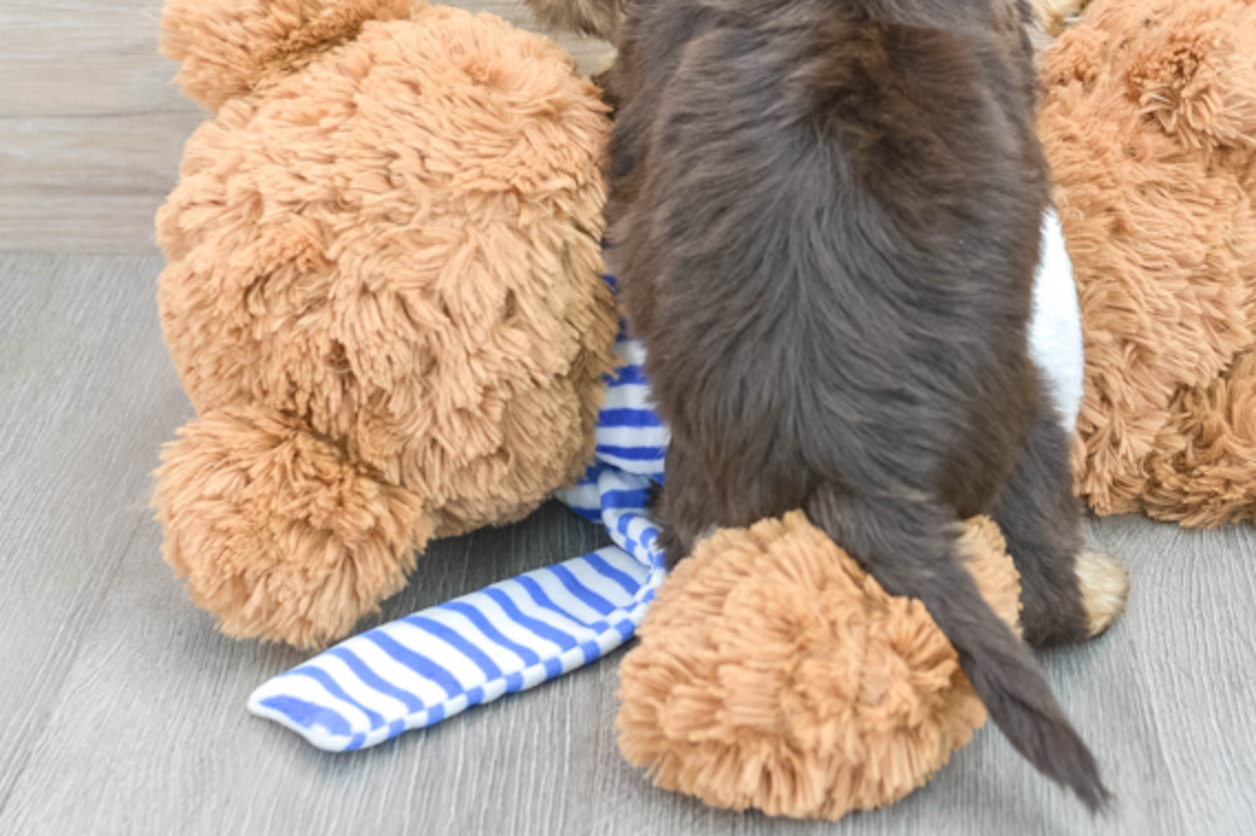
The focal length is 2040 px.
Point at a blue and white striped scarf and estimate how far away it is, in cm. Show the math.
Pixel: (579, 587)
Edge pixels: (288, 726), (1069, 276)
Apparent size = √((1069 − 288)² + (726 − 276)²) = 901 px
True size ≈ 27.0 cm
Depth = focal length × true size / apparent size = 2040 × 27.0 / 901 = 61.1 cm
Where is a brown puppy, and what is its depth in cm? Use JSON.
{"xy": [824, 188], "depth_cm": 54.3}
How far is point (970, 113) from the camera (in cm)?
55.6
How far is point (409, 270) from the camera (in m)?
0.601
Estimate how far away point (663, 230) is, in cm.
56.1
